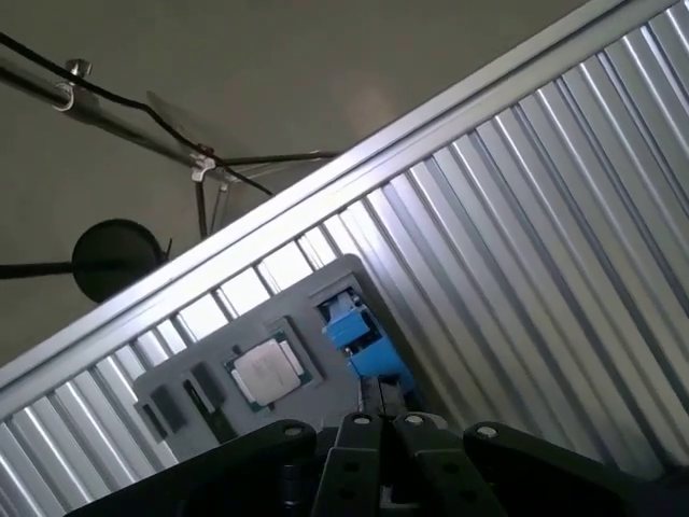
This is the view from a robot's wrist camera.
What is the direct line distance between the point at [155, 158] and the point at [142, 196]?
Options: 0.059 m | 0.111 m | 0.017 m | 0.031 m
0.111 m
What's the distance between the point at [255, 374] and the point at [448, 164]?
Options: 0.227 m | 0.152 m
0.227 m
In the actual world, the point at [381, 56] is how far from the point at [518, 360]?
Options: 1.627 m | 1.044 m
1.044 m
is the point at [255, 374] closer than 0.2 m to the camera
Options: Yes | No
No
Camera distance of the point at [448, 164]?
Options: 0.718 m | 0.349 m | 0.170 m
0.349 m
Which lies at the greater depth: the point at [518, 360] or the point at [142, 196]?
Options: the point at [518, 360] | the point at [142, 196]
the point at [142, 196]
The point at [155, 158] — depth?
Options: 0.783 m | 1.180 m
1.180 m
